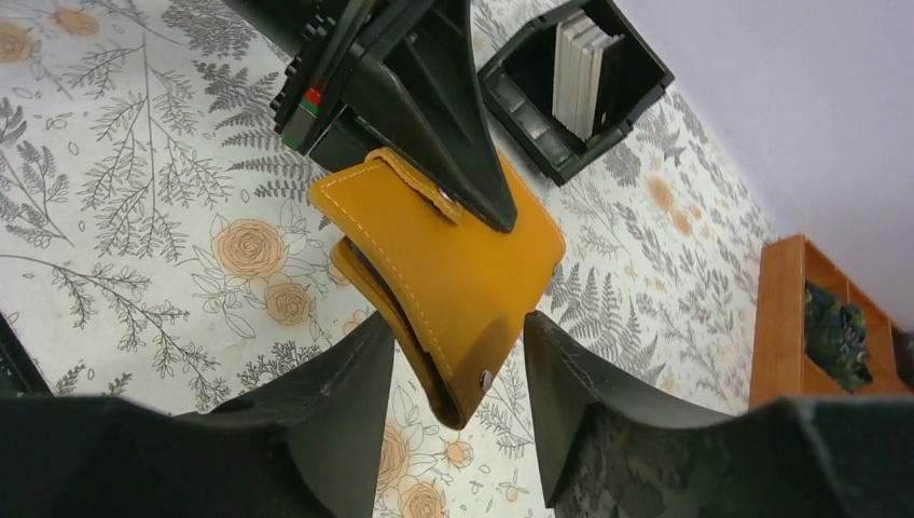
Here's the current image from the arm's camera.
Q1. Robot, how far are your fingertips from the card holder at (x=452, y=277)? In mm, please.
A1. 15 millimetres

